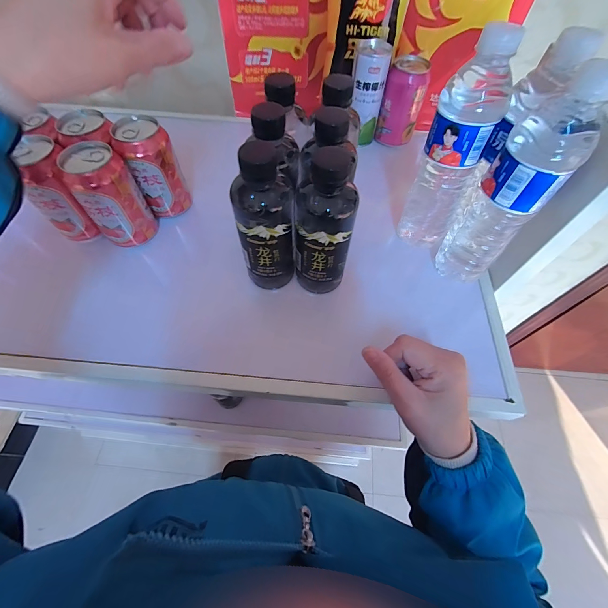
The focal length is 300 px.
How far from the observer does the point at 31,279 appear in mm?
485

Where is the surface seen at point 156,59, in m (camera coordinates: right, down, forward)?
(-0.105, -0.174, 0.215)

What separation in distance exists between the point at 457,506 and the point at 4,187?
40.4cm

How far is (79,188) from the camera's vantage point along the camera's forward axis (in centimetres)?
32.5

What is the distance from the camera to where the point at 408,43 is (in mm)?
482

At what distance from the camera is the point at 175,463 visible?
3.969 feet

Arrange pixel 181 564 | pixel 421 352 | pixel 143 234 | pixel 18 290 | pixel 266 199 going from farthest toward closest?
pixel 18 290, pixel 143 234, pixel 266 199, pixel 421 352, pixel 181 564

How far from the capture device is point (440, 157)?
1.013 feet

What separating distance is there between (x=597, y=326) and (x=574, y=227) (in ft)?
4.440

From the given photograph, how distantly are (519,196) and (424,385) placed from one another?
18.7 centimetres

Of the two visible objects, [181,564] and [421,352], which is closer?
[181,564]

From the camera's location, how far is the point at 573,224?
0.908 ft

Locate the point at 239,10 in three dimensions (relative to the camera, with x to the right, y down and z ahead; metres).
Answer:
(-0.099, -0.449, 0.464)

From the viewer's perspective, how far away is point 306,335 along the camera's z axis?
63.4cm

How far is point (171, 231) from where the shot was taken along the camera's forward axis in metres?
0.458

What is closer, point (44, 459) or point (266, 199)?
point (266, 199)

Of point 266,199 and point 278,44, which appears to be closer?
point 266,199

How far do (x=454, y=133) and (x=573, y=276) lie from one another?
37.12 inches

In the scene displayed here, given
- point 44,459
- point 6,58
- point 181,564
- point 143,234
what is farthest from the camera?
point 44,459

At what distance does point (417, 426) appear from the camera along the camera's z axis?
0.251 meters

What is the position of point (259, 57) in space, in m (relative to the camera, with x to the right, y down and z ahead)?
(-0.074, -0.412, 0.505)

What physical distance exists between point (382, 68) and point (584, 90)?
0.300m

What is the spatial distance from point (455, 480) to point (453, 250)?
0.827 feet
